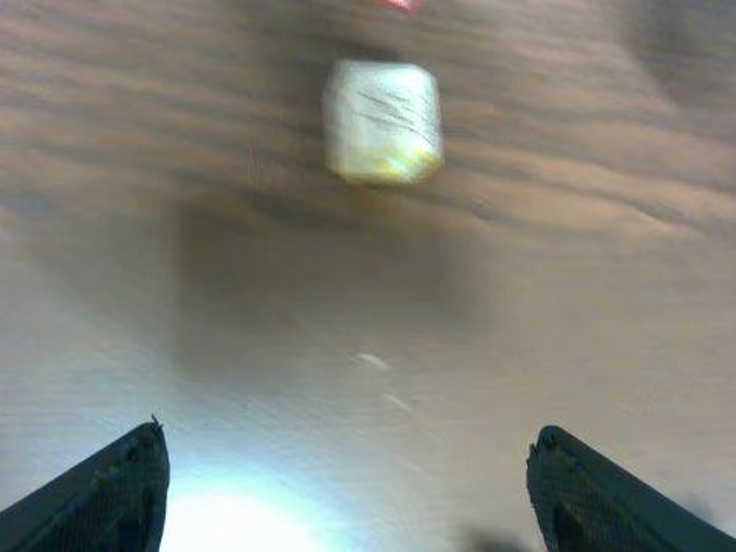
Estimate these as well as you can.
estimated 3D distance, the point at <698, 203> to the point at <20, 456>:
11.7 inches
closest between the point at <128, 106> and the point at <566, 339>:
the point at <128, 106>
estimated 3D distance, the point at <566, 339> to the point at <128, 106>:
7.7 inches
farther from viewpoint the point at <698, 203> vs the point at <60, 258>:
the point at <698, 203>
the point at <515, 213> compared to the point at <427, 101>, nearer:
the point at <427, 101>
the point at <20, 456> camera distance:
6.2 inches
